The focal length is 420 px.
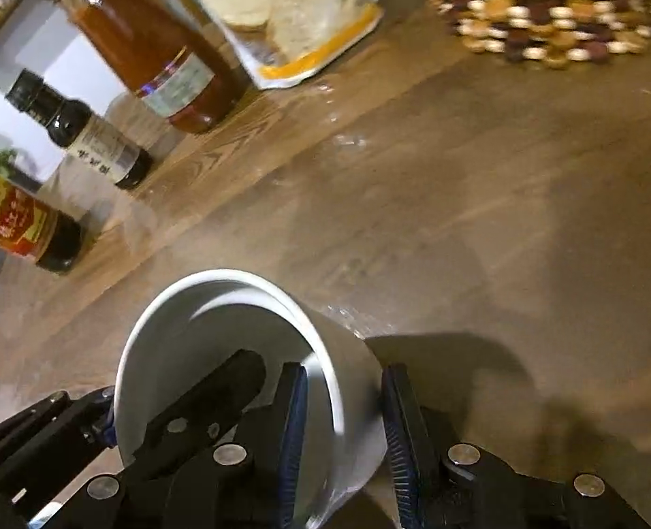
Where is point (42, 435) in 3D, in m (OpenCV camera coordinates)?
(-0.102, 0.061, 0.116)

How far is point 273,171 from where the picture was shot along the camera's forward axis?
0.860 feet

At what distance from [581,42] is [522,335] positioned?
0.164 meters

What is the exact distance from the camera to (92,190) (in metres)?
0.418

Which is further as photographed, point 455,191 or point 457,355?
point 455,191

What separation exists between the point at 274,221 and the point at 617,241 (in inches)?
7.11

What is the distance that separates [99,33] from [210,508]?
0.994 ft

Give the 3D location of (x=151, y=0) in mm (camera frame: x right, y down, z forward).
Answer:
(-128, -192, 243)

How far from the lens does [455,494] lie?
7.0 centimetres

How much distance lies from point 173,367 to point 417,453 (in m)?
0.093

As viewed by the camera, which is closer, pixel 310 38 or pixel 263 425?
pixel 263 425

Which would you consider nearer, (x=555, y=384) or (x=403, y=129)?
(x=555, y=384)

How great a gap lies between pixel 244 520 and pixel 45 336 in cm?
39.7

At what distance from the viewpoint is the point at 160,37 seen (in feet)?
0.827

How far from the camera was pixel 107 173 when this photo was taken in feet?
1.093

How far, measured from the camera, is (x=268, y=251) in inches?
9.27

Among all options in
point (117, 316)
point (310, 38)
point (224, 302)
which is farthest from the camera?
point (117, 316)

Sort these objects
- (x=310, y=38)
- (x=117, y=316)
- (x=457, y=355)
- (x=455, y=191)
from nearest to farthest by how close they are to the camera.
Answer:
(x=457, y=355), (x=455, y=191), (x=310, y=38), (x=117, y=316)

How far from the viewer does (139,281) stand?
0.293 meters

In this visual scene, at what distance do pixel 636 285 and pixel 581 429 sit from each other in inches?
2.37

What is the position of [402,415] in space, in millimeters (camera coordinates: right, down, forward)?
(18, 35, 92)

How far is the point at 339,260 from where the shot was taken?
0.208m

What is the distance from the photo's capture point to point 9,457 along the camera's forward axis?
0.340ft
